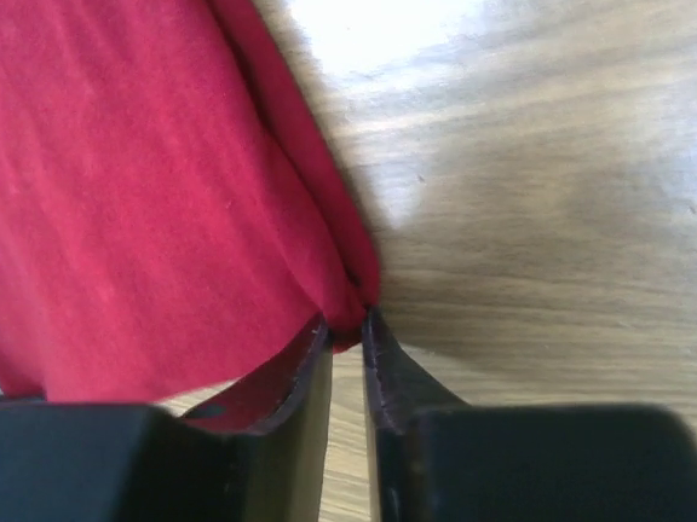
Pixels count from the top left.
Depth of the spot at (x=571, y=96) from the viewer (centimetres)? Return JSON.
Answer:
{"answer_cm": 9.6}
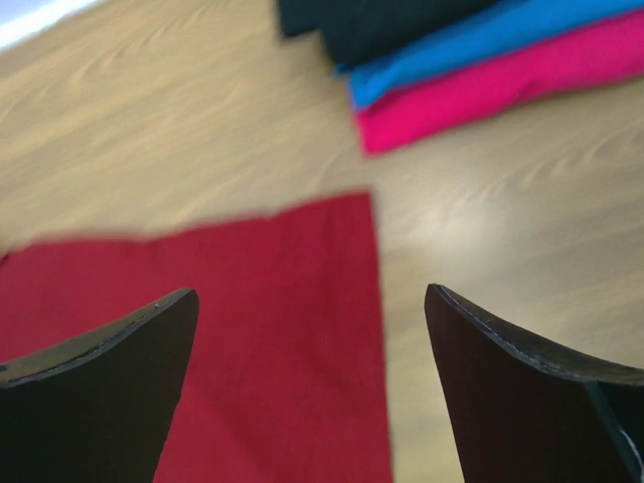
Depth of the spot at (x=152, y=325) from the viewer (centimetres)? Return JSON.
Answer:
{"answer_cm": 11.0}
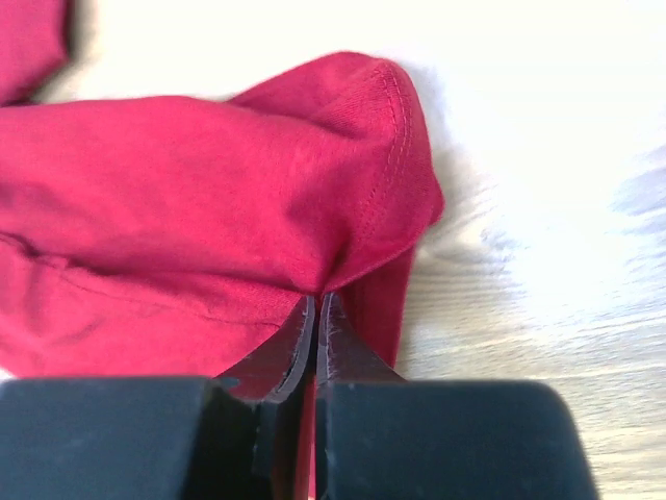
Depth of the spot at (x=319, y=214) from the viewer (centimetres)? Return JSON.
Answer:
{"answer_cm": 15.4}
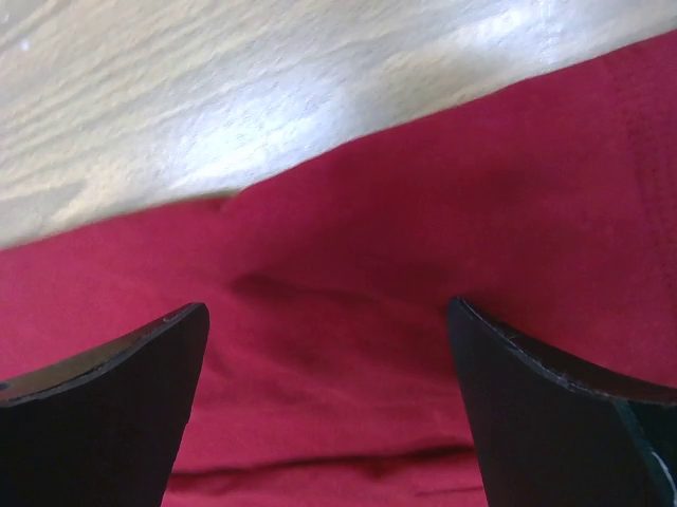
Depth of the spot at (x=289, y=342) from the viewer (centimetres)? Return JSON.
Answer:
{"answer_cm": 17.2}
